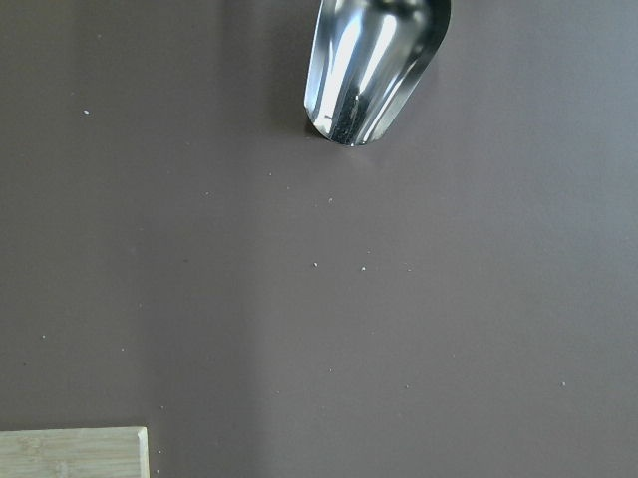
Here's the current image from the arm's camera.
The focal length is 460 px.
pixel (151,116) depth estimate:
38 centimeters
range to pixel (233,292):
38 centimeters
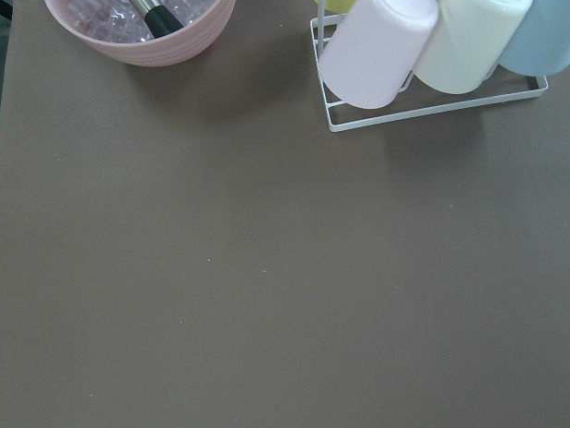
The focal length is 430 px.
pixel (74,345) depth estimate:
42 centimeters
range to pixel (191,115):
47 centimeters
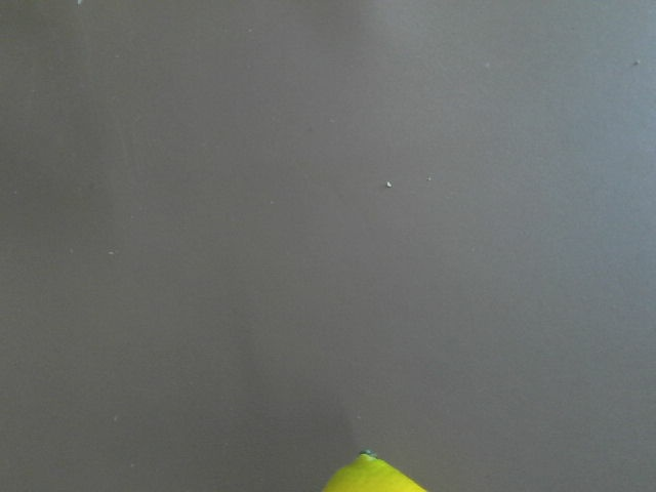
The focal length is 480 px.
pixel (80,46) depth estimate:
26 centimeters
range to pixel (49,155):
23 centimeters
